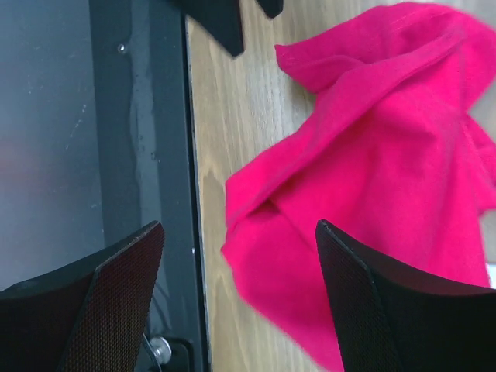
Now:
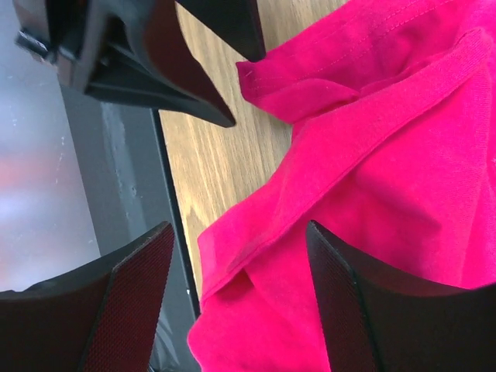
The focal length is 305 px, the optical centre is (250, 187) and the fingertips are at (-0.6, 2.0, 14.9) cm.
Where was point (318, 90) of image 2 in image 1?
[340, 65]
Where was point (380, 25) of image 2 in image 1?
[387, 29]
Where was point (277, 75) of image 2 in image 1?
[306, 56]
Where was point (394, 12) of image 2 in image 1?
[398, 19]
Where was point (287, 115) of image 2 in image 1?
[313, 83]
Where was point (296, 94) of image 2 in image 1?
[322, 67]
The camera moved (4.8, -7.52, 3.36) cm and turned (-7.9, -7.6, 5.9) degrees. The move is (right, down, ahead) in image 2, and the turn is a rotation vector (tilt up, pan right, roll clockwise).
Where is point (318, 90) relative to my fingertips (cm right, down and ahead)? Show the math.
In image 1: (340, 65)
Lens distortion: small
With the camera's turn undone = (340, 65) rotated by (7.9, 7.6, -5.9) degrees = (377, -7)
Parallax in y = -7 - 90 = -97 px
Pixels from centre = -7 - 187 = -194 px
Depth = (focal length × move down - pixels from centre × move ahead) / parallax = (305 × (-7.52) - (-194) × 3.36) / (-97) = (-2293.6 - (-651.84)) / (-97) = -1641.76 / (-97) = 16.9 cm
Right of the camera = (x - centre x) × depth / focal length = (318 - 250) × 16.9 / 305 = 3.8 cm
Down from the camera = (y - centre y) × depth / focal length = (90 - 187) × 16.9 / 305 = -5.4 cm
From the fingertips = (right, down, depth) - fingertips = (3.8, -5.4, 16.9) - (-0.6, 2.0, 14.9) = (4.4, -7.4, 2.0) cm
Between the fingers? no
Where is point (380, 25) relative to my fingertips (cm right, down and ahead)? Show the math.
In image 1: (387, 29)
Lens distortion: small
With the camera's turn undone = (387, 29) rotated by (7.9, 7.6, -5.9) degrees = (432, -62)
Parallax in y = -62 - 25 = -87 px
Pixels from centre = -62 - 187 = -249 px
Depth = (focal length × move down - pixels from centre × move ahead) / parallax = (305 × (-7.52) - (-249) × 3.36) / (-87) = (-2293.6 - (-836.64)) / (-87) = -1456.96 / (-87) = 16.7 cm
Right of the camera ≈ 7.2 cm
Down from the camera ≈ -9.0 cm
From the fingertips = (right, down, depth) - fingertips = (7.2, -9.0, 16.7) - (-0.6, 2.0, 14.9) = (7.8, -11.0, 1.8) cm
Between the fingers? no
